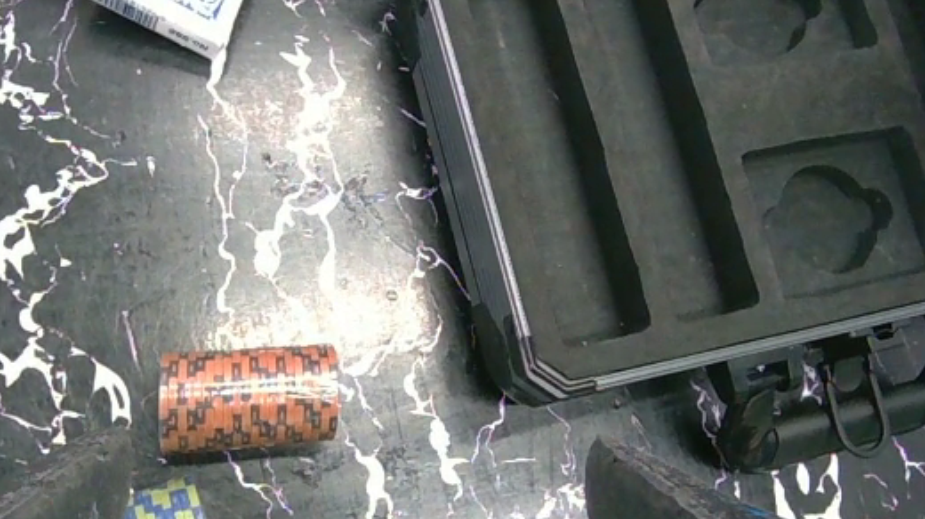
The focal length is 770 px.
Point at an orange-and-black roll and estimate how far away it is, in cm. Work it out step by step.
Position in the image: (246, 400)
Opposite edges: (158, 404), (336, 395)
Apparent size = sqrt((336 - 158)**2 + (404 - 395)**2) = 178 px
Actual size ~ 6.6 cm
Distance from the camera = focal length * actual size / apparent size = 770 * 6.6 / 178 = 28.6 cm
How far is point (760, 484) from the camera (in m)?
0.36
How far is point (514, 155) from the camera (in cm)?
33.2
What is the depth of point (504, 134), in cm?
33.1
